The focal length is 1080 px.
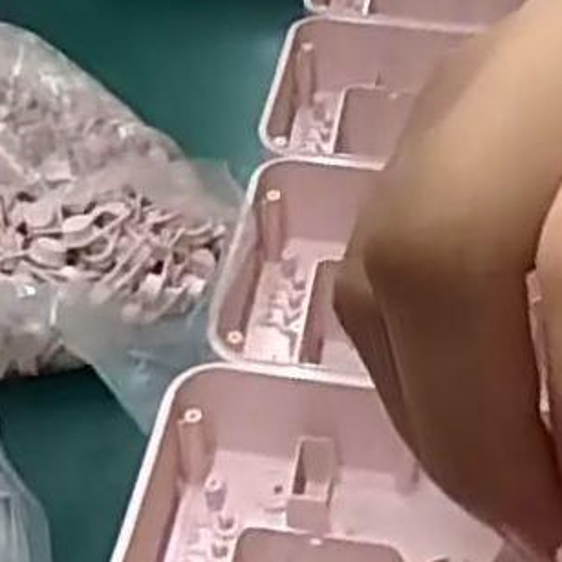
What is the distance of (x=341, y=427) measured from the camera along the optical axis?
308mm

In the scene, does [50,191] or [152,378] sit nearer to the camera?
[152,378]

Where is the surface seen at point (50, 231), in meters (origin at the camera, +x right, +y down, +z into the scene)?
(-0.076, -0.016, 0.356)

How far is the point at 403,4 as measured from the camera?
1.553ft

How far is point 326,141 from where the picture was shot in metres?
0.434

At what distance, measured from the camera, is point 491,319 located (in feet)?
0.396

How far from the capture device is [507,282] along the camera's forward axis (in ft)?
0.397

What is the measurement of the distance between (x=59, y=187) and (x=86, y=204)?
11 mm

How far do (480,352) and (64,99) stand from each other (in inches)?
11.59

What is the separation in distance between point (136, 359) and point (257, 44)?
29.4 cm

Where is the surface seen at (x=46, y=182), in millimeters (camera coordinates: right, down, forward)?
(-78, -33, 361)

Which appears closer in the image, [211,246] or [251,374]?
[251,374]

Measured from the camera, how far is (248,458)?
12.65 inches

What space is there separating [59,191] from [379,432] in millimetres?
136

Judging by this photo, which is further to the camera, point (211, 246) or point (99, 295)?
point (211, 246)

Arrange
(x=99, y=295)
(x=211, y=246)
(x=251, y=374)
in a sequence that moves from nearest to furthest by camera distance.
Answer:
(x=251, y=374)
(x=99, y=295)
(x=211, y=246)

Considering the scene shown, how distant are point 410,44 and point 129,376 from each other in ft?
0.674

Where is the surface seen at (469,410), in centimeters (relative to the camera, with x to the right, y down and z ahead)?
(2.1, 1.5, 12.2)

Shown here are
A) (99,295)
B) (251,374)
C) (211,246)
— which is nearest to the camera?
(251,374)

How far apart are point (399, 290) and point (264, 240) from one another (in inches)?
10.04

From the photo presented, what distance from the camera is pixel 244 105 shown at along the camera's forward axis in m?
0.573

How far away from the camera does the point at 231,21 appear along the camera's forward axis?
0.560m

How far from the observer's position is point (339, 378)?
298 millimetres
